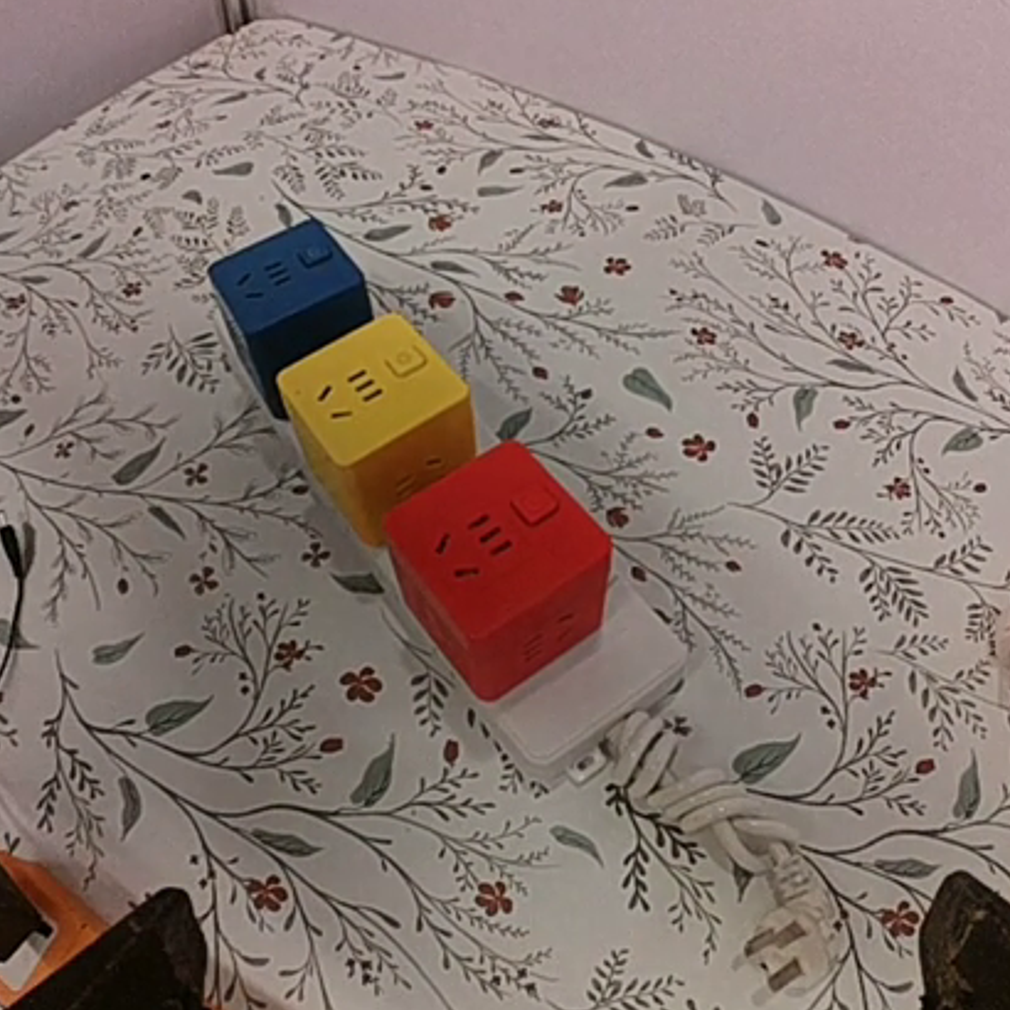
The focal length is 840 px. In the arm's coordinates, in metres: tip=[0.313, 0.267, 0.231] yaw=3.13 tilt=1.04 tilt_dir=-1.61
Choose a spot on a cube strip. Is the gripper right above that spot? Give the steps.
Cube strip: at (476, 538)
Going straight down, the gripper lands at: (539, 993)
Gap right in the picture ~ -0.022 m
Gap up in the picture ~ 0.142 m
Picture right, in the arm's axes = (cos(yaw), sin(yaw)) = (cos(3.13), sin(3.13)) = (-1.000, 0.012)
Picture up, in the arm's axes = (-sin(yaw), cos(yaw)) = (-0.012, -1.000)
Move = gap right * picture right + gap up * picture up = -0.022 * (-1.000, 0.012) + 0.142 * (-0.012, -1.000) = (0.020, -0.142) m
New position = tip + move = (0.313, 0.267) + (0.020, -0.142) = (0.333, 0.125) m
Distance to move = sqrt(0.020**2 + (-0.142)**2) = 0.143 m
Lined up (within 0.02 m)? 0.143 >= 0.02, so no
